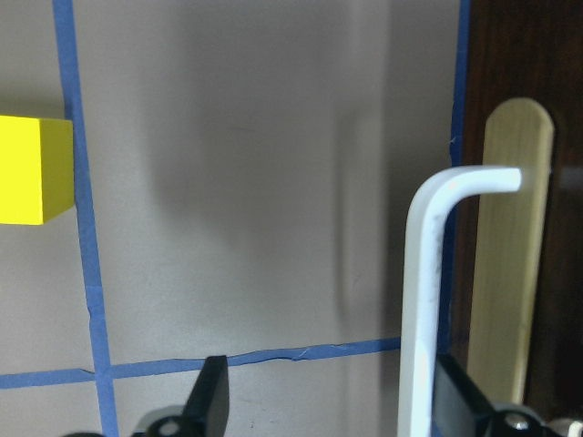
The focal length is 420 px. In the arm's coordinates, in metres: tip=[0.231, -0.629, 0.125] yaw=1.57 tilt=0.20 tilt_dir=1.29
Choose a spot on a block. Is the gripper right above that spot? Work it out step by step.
Block: pixel (37, 193)
Spot straight below the gripper: (276, 274)
Offset right in the picture ≈ -0.122 m
Offset up in the picture ≈ 0.065 m
Picture right, in the arm's axes = (cos(yaw), sin(yaw)) = (cos(1.57), sin(1.57)) = (0.001, 1.000)
Picture up, in the arm's axes = (-sin(yaw), cos(yaw)) = (-1.000, 0.001)
Move = offset right × picture right + offset up × picture up = -0.122 × (0.001, 1.000) + 0.065 × (-1.000, 0.001) = (-0.065, -0.122) m
New position = tip + move = (0.231, -0.629) + (-0.065, -0.122) = (0.166, -0.751) m
Distance to move = √((-0.065)² + (-0.122)²) = 0.138 m
Lined up (within 0.02 m)? 0.138 ≥ 0.02, so no
